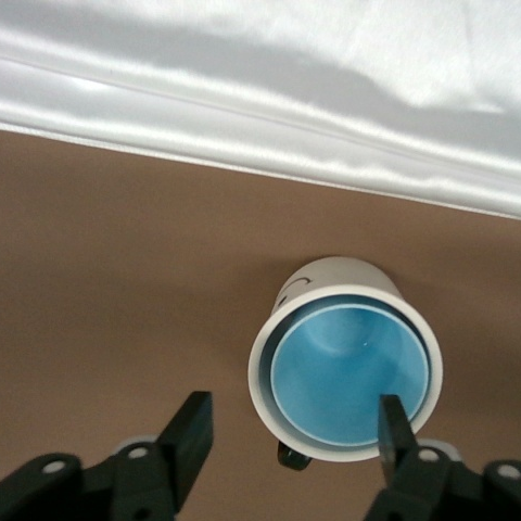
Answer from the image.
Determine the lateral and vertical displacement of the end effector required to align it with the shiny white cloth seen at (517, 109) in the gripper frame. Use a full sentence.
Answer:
Depth aside, aligning with the shiny white cloth seen at (517, 109) needs a move of 125mm right and 146mm up.
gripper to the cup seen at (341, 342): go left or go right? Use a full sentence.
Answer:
To grasp the cup seen at (341, 342), the jaws have to slide right.
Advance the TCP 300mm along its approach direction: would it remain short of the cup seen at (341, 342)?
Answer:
no
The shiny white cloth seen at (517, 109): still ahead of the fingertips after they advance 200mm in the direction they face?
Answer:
no
